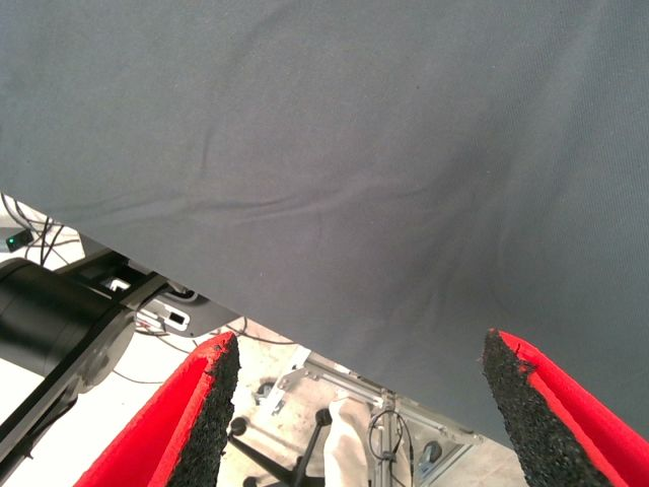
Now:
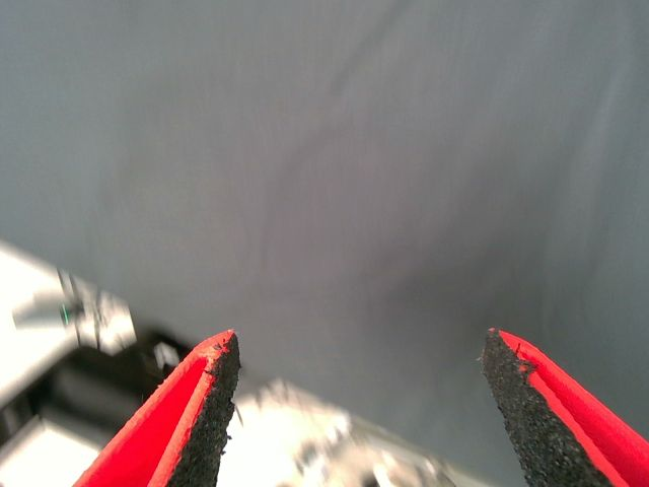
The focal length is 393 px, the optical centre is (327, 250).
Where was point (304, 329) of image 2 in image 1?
[247, 234]
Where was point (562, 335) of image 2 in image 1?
[518, 255]
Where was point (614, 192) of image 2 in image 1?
[596, 98]
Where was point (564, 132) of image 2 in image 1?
[554, 18]
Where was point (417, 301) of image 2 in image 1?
[371, 210]
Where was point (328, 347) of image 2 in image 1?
[272, 256]
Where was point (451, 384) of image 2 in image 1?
[400, 301]
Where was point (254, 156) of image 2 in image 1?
[191, 20]
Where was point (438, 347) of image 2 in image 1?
[389, 262]
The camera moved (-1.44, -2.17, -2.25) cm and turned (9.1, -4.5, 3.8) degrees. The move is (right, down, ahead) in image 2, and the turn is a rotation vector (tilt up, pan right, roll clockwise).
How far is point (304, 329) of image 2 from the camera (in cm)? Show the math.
Match in image 1: (247, 234)
Lens distortion: small
With the camera's turn undone = (247, 234) rotated by (-9.1, 4.5, -3.8) degrees = (279, 301)
Shift in y = 301 − 329 = -28 px
Pixels from centre = 301 − 250 = 51 px
Depth = (focal length × move down − pixels from centre × move ahead) / shift = (393 × (-2.17) − 51 × (-2.25)) / (-28) = (-852.81 − (-114.75)) / (-28) = -738.06 / (-28) = 26.4 cm
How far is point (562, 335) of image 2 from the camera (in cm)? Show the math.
Match in image 1: (518, 255)
Lens distortion: small
With the camera's turn undone = (518, 255) rotated by (-9.1, 4.5, -3.8) degrees = (563, 305)
Shift in y = 305 − 335 = -30 px
Pixels from centre = 305 − 250 = 55 px
Depth = (focal length × move down − pixels from centre × move ahead) / shift = (393 × (-2.17) − 55 × (-2.25)) / (-30) = (-852.81 − (-123.75)) / (-30) = -729.06 / (-30) = 24.3 cm
